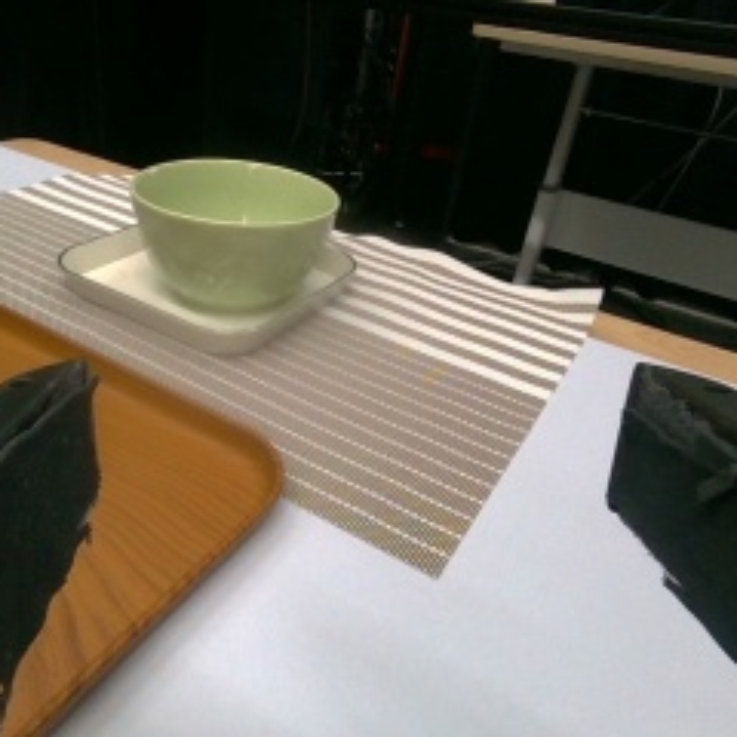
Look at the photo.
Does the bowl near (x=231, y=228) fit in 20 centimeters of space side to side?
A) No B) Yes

B)

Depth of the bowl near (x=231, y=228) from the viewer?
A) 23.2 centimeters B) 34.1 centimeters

B)

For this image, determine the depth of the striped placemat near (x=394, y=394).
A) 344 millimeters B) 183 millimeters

A)

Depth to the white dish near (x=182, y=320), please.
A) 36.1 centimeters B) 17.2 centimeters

A)

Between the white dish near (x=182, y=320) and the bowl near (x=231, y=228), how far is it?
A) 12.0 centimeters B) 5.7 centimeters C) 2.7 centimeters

B)

